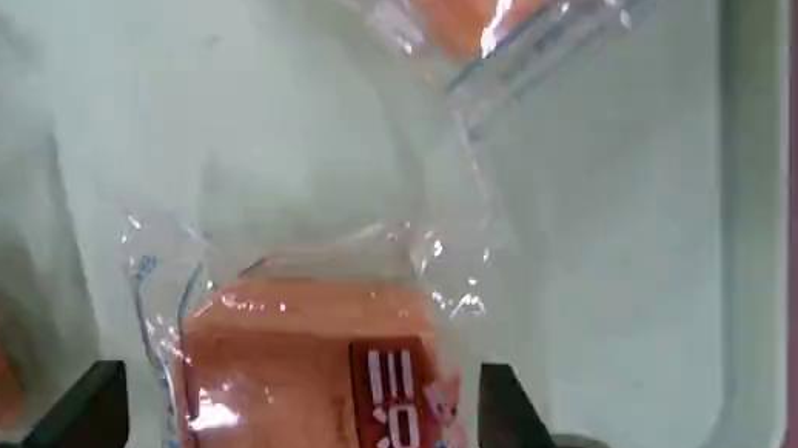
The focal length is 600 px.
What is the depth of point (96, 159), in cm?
20.9
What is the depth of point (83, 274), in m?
0.218
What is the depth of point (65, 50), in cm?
20.3
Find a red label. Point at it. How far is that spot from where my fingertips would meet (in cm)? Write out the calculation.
Where the fingertips would meet: at (306, 371), depth ≈ 15.6 cm
Red label: at (399, 430), depth ≈ 15.1 cm
Forward = object depth - fingertip depth = 15.1 - 15.6 = -0.5 cm
Right of the fingertips ≈ 2.4 cm
Down from the fingertips ≈ 1.3 cm
Total distance = √(forward² + right² + down²) = √((-0.5)² + 2.4² + 1.3²) = 2.8 cm
